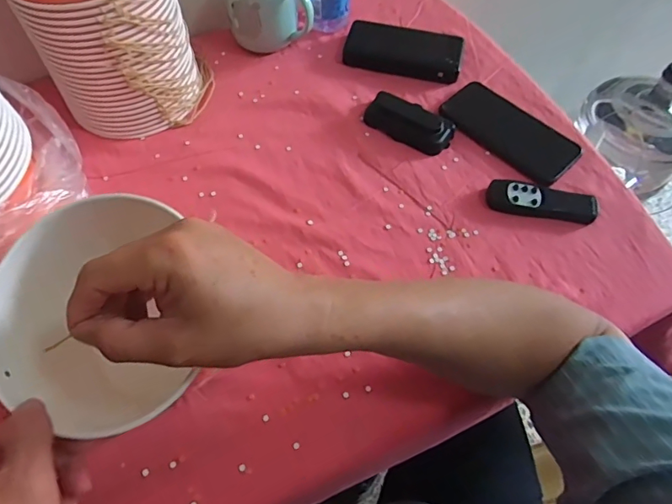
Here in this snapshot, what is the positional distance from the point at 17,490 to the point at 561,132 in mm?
631

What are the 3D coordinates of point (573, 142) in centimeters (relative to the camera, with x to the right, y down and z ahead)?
(28.9, -13.5, 60.1)

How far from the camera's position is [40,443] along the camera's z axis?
28.3 cm

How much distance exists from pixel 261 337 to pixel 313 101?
0.423 meters

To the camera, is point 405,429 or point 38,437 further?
point 405,429

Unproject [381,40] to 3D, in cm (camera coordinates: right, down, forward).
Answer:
(5.9, -27.8, 63.4)

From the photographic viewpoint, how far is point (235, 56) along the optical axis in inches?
26.30

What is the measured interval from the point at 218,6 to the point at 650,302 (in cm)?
65.9

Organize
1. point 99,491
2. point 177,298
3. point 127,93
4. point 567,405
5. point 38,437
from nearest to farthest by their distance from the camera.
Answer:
point 177,298
point 38,437
point 567,405
point 99,491
point 127,93

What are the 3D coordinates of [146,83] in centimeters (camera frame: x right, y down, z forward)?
(-21.3, -18.9, 53.0)

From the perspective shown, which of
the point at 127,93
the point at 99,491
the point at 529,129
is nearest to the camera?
the point at 99,491

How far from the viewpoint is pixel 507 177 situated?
566mm

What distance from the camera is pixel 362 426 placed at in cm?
44.3

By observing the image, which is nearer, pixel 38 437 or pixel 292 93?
pixel 38 437

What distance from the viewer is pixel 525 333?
0.358 meters

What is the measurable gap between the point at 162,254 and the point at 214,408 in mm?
232

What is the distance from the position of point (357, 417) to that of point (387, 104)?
1.215 ft

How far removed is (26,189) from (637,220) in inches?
24.20

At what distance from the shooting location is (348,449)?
1.423 ft

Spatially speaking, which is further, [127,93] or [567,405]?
[127,93]

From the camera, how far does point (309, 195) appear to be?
552 mm

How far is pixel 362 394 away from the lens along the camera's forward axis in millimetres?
453

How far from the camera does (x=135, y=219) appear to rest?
16.16 inches
